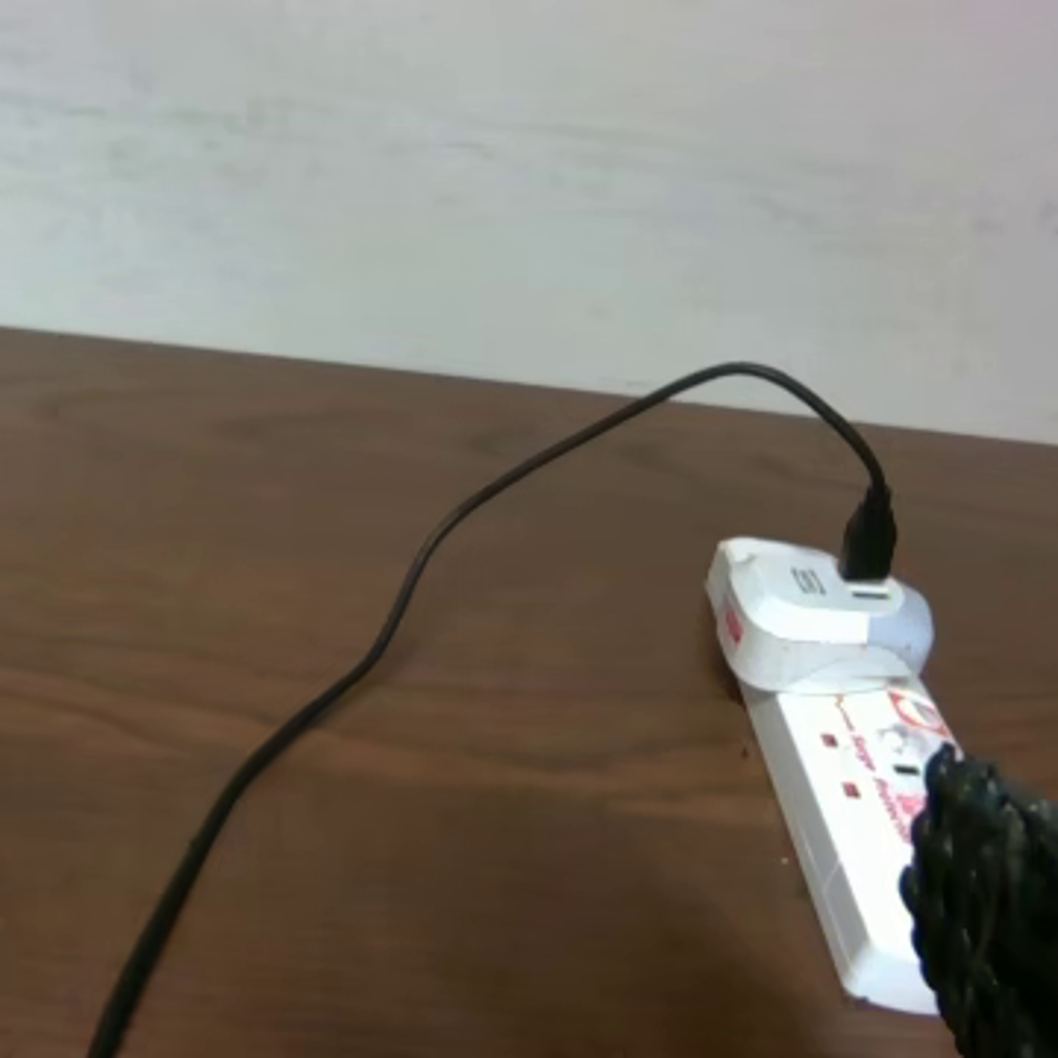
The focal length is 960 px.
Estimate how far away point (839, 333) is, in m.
0.590
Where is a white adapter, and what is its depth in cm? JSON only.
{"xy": [824, 636], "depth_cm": 32.3}
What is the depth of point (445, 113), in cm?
53.9
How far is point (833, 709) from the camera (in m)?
0.330
